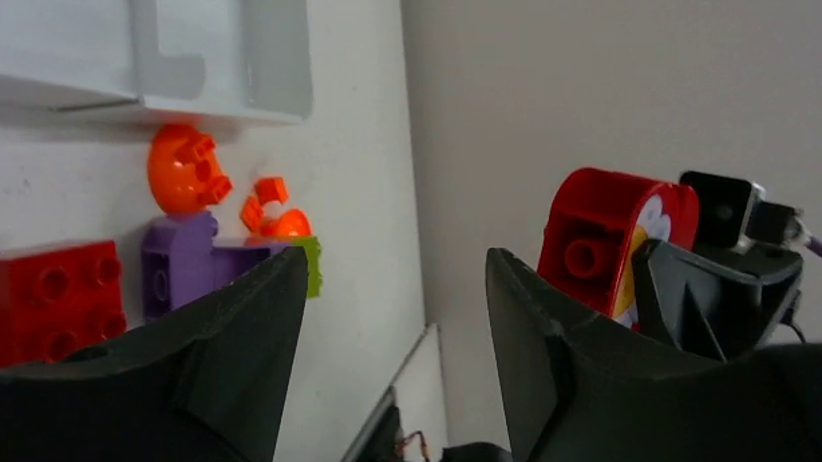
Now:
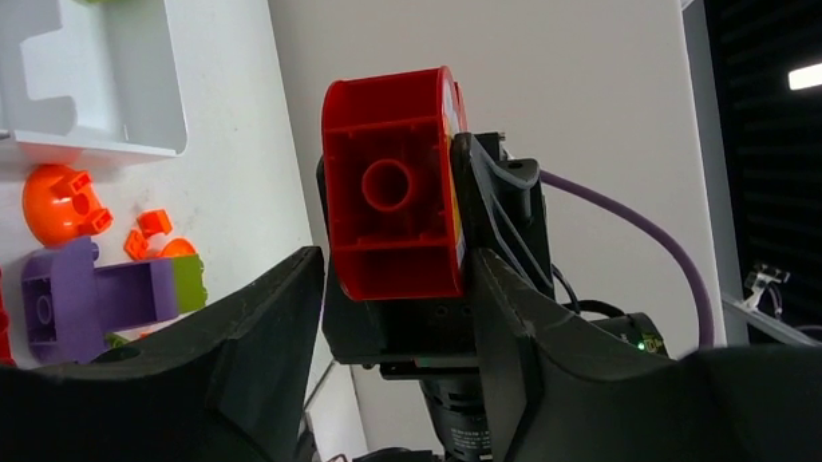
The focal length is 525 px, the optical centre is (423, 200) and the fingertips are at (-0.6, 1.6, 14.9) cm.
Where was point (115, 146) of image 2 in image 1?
[242, 112]
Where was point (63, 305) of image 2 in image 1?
[180, 283]
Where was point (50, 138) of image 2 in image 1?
[178, 104]
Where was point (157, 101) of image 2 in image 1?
[285, 59]
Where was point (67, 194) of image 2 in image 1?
[191, 160]
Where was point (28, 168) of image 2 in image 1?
[154, 128]
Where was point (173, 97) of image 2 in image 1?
[302, 58]
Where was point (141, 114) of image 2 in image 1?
[267, 71]
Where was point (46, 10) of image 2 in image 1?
out of view
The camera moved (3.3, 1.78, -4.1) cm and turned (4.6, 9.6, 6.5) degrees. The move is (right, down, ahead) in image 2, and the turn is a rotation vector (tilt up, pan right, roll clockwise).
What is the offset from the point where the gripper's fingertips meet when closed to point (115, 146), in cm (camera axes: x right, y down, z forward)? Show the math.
Same point in image 1: (242, 112)
Lens distortion: small
With the camera's turn undone = (242, 112) rotated by (-4.6, -9.6, -6.5) degrees = (132, 177)
Shift in y = 177 - 146 = 31 px
Pixels from centre = 177 - 200 = -23 px
Depth = (focal length × move down - pixels from centre × move ahead) / shift = (525 × 1.78 - (-23) × (-4.1)) / 31 = (934.5 - 94.3) / 31 = 840.2 / 31 = 27.1 cm
Right of the camera = (x - centre x) × depth / focal length = (115 - 423) × 27.1 / 525 = -15.9 cm
Down from the camera = (y - centre y) × depth / focal length = (146 - 200) × 27.1 / 525 = -2.8 cm
Offset = (right, down, depth) - fingertips = (-15.9, -2.8, 27.1) - (-0.6, 1.6, 14.9) = (-15.3, -4.4, 12.2) cm
If I closed now, would that point be between the fingertips? no
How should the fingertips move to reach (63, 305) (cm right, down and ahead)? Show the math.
Same point in image 1: (180, 283)
Lens distortion: small
With the camera's turn undone = (180, 283) rotated by (-4.6, -9.6, -6.5) degrees = (72, 373)
Shift in y = 373 - 305 = 68 px
Pixels from centre = 373 - 200 = 173 px
Depth = (focal length × move down - pixels from centre × move ahead) / shift = (525 × 1.78 - 173 × (-4.1)) / 68 = (934.5 - (-709.3)) / 68 = 1643.8 / 68 = 24.2 cm
Right of the camera ≈ -16.8 cm
Down from the camera ≈ 4.9 cm
Offset = (right, down, depth) - fingertips = (-16.8, 4.9, 24.2) - (-0.6, 1.6, 14.9) = (-16.2, 3.3, 9.3) cm
If I closed now, would that point be between the fingertips? no
